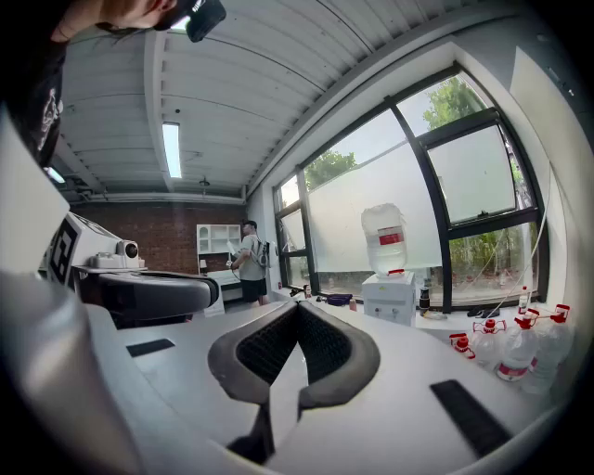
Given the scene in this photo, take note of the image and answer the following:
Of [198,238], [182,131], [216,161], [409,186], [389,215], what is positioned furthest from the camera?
[198,238]

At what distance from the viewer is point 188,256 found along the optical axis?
2588mm

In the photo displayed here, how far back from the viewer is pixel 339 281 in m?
1.85

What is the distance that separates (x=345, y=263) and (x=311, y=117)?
1.96m

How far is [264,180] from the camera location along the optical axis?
290.1 cm

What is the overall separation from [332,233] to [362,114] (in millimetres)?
1626

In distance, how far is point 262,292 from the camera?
81.30 inches

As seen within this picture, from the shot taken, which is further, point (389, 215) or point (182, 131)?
point (182, 131)

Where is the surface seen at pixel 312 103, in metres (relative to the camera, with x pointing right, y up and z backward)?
(0.198, 1.733, -1.462)

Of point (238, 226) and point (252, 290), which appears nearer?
point (252, 290)

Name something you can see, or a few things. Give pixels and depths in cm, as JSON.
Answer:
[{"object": "dispenser", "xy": [389, 295], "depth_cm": 71.4}]

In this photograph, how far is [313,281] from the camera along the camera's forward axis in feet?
6.95

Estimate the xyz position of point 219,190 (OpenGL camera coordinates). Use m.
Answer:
(-1.976, 1.097, -3.219)

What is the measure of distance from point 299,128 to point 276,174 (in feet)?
3.58

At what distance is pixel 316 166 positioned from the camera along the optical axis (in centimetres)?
213.5

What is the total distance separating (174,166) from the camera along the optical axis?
1.67 meters

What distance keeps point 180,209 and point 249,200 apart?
1.71 metres

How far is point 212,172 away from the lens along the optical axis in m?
2.55
